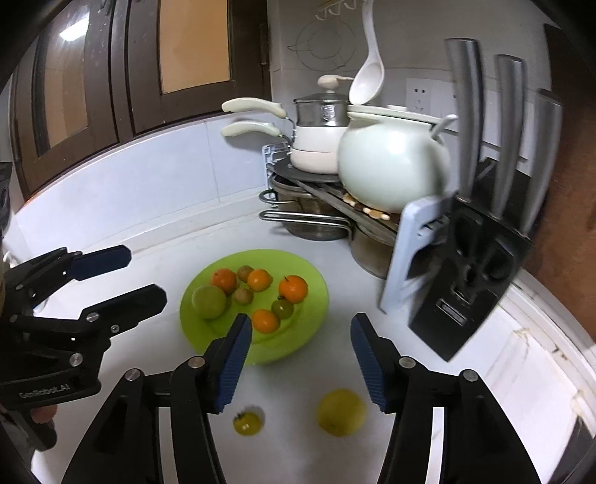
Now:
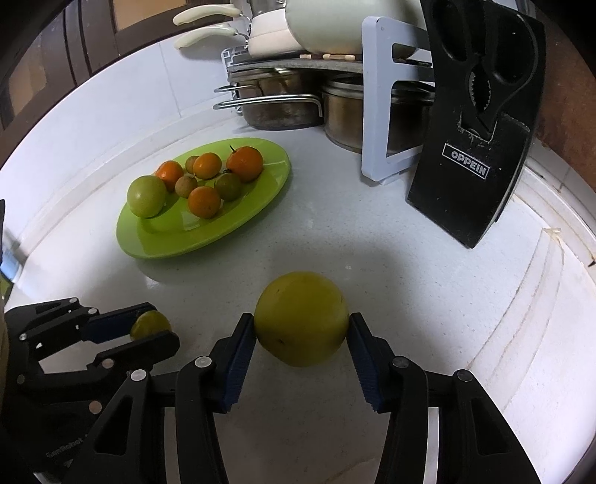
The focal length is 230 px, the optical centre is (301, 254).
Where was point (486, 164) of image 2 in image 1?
[464, 317]
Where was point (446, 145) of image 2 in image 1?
[440, 300]
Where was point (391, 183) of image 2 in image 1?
[398, 310]
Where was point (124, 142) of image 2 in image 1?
[165, 216]
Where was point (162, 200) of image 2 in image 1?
[223, 307]
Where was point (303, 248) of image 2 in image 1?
[337, 365]
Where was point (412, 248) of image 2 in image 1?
hidden
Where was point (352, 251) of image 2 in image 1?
hidden
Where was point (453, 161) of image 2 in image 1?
[443, 310]
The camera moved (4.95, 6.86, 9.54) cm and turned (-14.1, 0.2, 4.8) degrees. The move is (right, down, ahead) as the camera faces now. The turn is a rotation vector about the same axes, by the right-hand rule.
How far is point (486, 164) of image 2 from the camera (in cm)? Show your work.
In image 1: (464, 317)
Lens distortion: too large to triangulate
Estimated depth ≈ 11.6 cm
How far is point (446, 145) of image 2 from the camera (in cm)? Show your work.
In image 1: (440, 300)
Lens distortion: too large to triangulate
Estimated depth ≈ 13.9 cm
